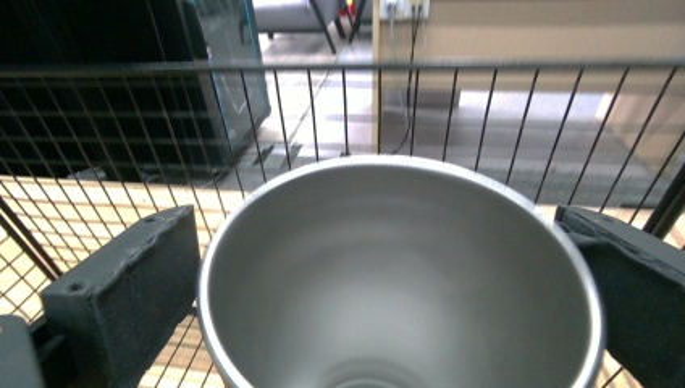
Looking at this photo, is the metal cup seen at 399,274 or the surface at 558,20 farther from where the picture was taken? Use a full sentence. Comparing how far the metal cup seen at 399,274 and the surface at 558,20 are from the camera, the farther is the surface at 558,20.
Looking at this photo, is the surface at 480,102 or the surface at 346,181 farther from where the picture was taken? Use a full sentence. Comparing how far the surface at 480,102 and the surface at 346,181 are from the camera, the farther is the surface at 480,102.
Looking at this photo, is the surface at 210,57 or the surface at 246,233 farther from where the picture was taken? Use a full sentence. Comparing how far the surface at 210,57 and the surface at 246,233 are from the camera, the farther is the surface at 210,57.
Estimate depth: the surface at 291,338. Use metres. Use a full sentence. The z-distance from the camera to the surface at 291,338 is 0.116 meters.
